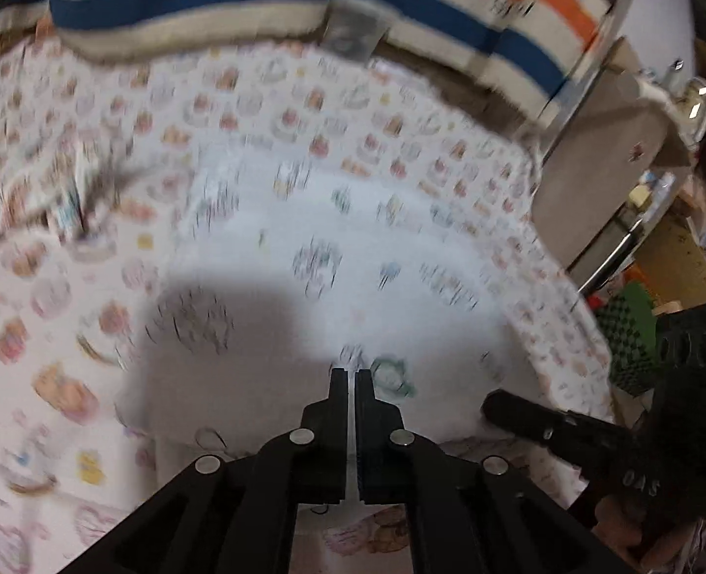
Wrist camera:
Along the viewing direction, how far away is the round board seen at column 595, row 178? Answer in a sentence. The range from the camera to the round board seen at column 595, row 178 is 0.413 m.
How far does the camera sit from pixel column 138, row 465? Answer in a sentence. Pixel column 138, row 465 has a depth from the camera of 0.100 m.
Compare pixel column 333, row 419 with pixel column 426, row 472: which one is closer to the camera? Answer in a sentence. For pixel column 333, row 419 versus pixel column 426, row 472, closer to the camera is pixel column 426, row 472.
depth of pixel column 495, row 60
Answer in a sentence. Along the camera's viewing axis, pixel column 495, row 60 is 0.325 m out.
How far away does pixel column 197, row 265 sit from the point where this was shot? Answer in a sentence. The image puts pixel column 197, row 265 at a depth of 0.165 m.
